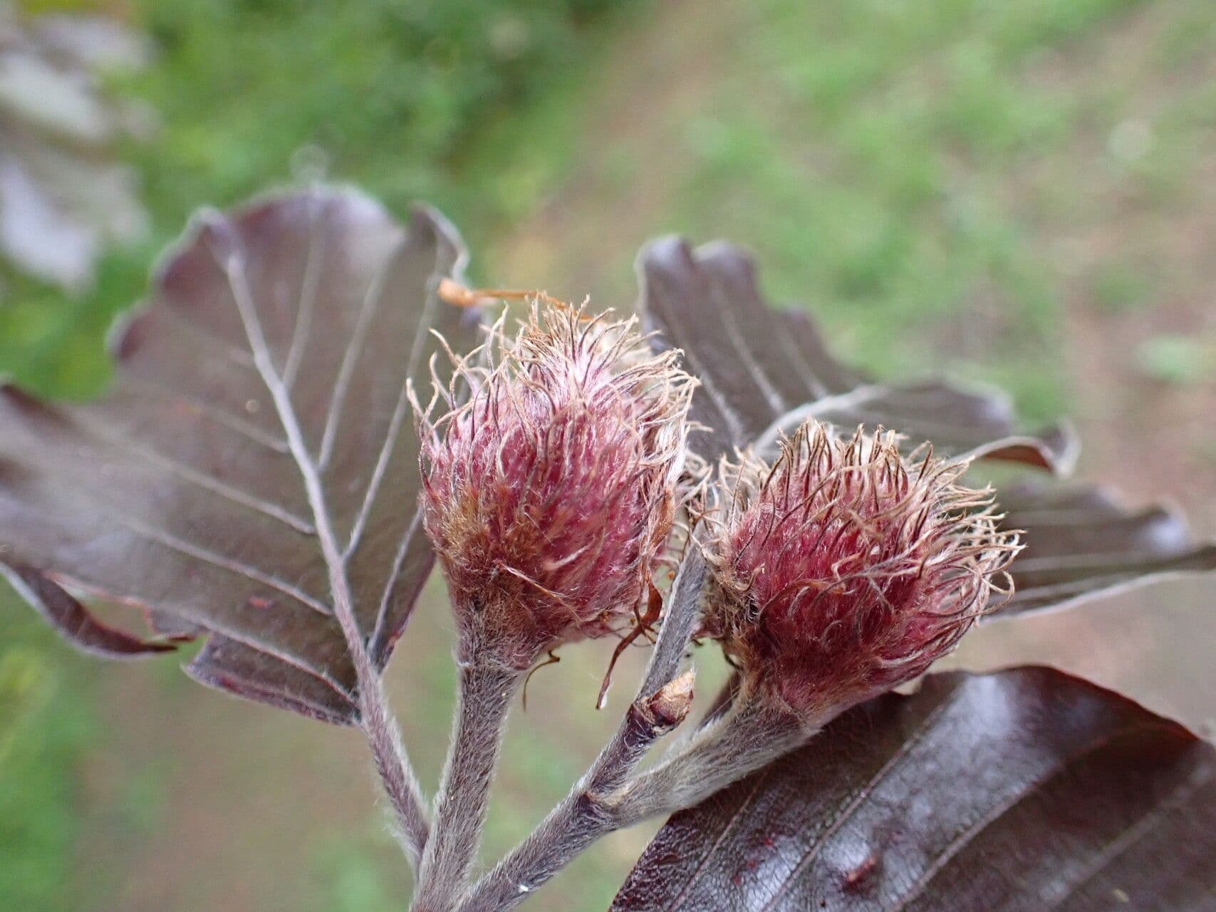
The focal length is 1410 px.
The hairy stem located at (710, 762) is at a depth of 0.08m.
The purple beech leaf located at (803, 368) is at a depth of 0.12m.
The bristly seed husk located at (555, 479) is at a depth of 0.08m.
